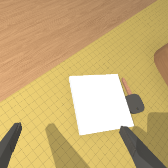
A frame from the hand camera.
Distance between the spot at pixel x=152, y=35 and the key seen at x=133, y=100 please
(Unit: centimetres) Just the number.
16.0
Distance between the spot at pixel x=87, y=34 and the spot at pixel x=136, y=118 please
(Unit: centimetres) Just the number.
117.1
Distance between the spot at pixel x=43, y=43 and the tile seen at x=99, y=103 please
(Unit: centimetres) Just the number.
99.0
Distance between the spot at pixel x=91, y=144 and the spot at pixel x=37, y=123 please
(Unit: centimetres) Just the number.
7.0
